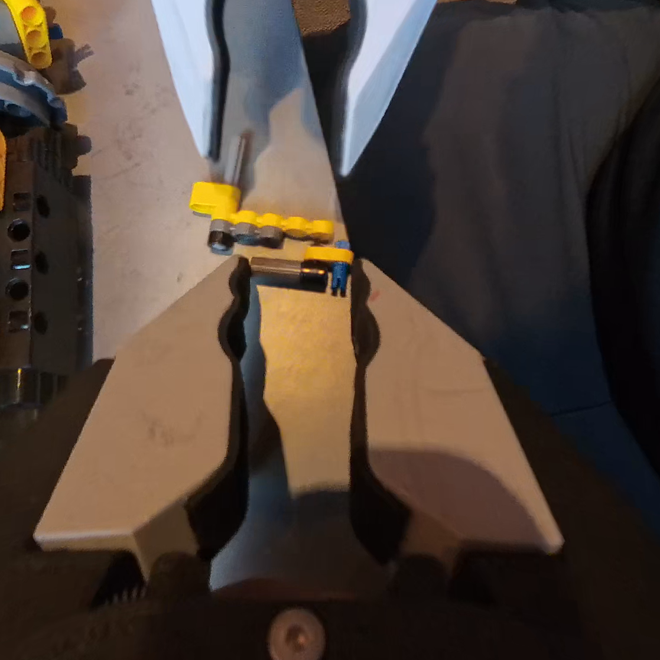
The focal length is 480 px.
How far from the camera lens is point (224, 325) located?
102 mm

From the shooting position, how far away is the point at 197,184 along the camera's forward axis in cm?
14.9

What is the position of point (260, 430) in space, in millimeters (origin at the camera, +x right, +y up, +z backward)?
(-22, -29, -144)

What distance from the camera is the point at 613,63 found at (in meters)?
0.271

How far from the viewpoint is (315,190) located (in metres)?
0.159

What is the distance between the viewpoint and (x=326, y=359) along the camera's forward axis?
0.149 m

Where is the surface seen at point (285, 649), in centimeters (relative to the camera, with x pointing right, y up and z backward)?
(-0.5, -3.5, -5.4)

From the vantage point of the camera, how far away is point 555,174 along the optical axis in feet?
0.863

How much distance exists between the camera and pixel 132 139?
0.519 ft

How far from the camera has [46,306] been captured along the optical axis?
0.121 metres

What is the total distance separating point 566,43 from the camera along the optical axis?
275 mm

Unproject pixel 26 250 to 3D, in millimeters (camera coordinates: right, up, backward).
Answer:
(-79, 21, -117)
